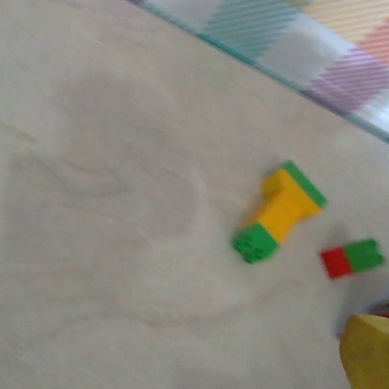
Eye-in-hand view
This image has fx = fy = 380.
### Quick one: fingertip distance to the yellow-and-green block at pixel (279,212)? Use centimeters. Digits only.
31.5

